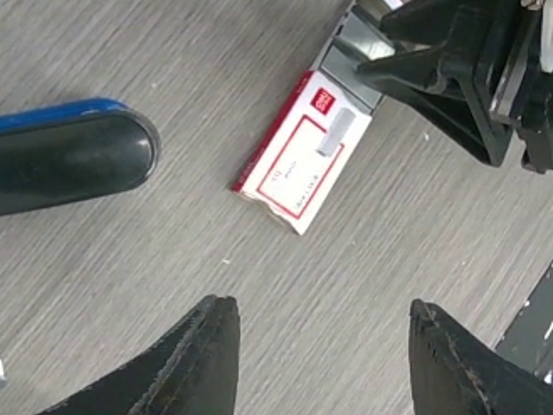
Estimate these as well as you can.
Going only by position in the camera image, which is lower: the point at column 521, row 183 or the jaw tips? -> The jaw tips
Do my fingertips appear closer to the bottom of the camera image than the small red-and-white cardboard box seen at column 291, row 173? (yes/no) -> Yes
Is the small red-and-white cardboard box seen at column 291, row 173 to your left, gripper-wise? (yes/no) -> Yes
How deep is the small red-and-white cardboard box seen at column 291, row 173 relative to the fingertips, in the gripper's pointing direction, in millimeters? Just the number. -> 135
